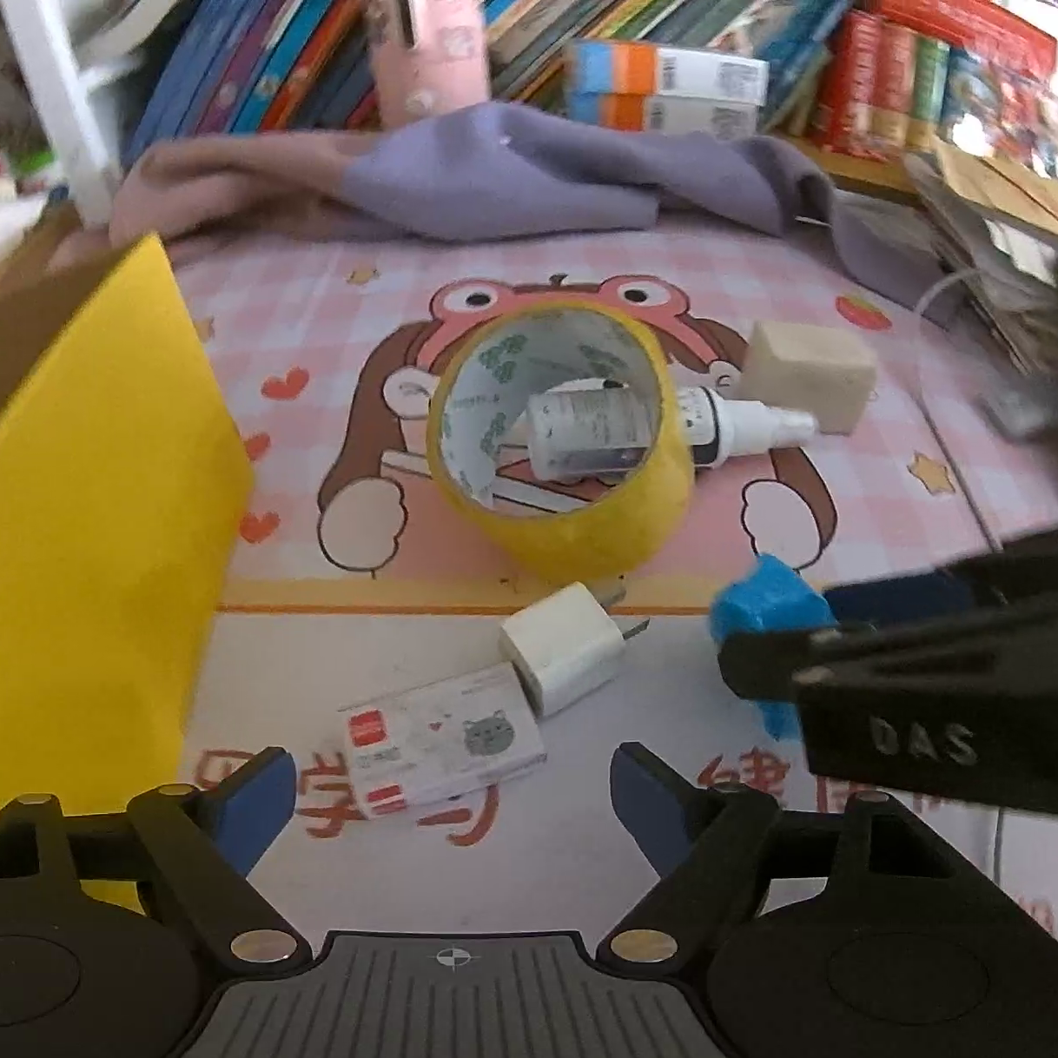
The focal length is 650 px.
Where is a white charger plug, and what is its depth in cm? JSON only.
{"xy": [564, 657], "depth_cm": 17.4}
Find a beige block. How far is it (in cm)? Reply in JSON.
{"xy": [811, 374], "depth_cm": 22.2}
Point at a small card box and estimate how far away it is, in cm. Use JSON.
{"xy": [446, 752], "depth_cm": 17.3}
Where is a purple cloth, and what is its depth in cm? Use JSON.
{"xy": [542, 175], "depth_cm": 33.0}
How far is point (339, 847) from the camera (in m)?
0.174
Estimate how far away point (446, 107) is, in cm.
35.4
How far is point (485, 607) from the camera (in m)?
0.214
